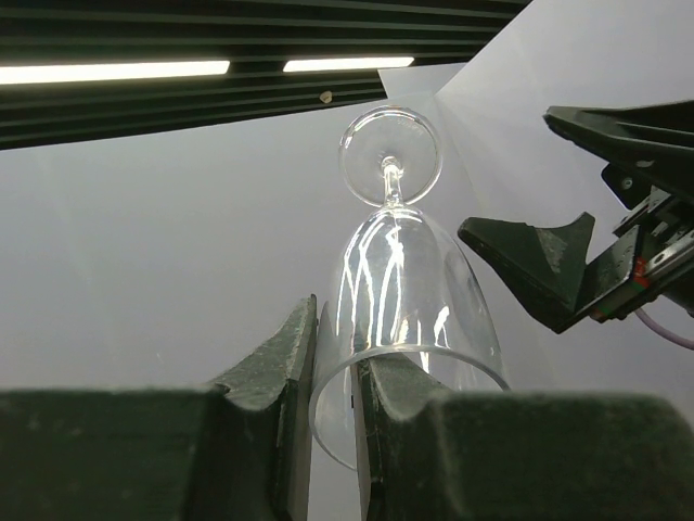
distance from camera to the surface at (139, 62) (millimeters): 2232
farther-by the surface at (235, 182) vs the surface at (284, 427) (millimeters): 663
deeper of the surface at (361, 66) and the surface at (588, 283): surface at (361, 66)
